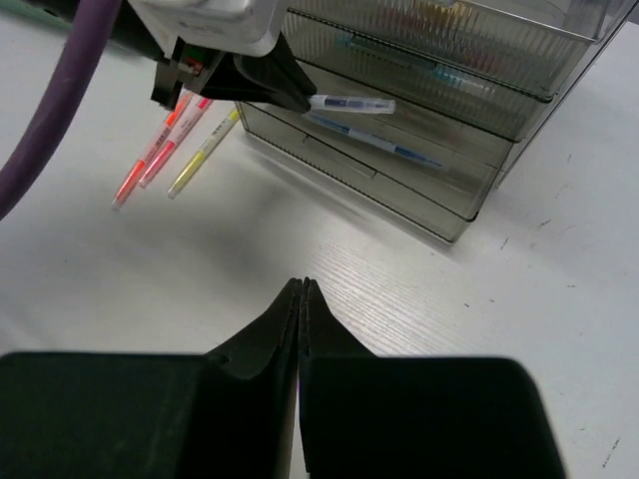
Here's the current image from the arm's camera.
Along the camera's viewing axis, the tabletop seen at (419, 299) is 33.3cm out.
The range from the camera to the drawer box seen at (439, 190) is 36.6cm.
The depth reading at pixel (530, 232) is 35.1cm.
